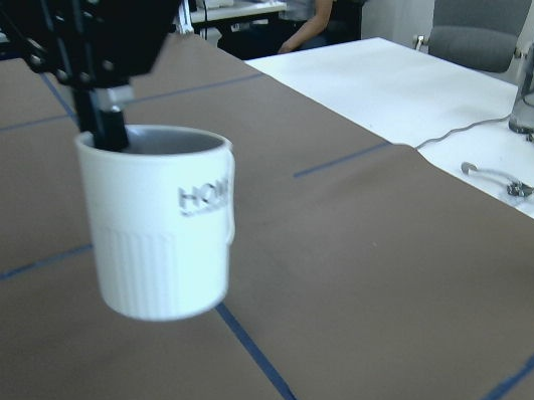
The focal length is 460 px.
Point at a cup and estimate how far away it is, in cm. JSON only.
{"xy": [159, 195], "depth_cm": 27.3}
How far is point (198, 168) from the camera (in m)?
0.28
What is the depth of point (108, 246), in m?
0.29
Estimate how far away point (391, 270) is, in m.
0.52
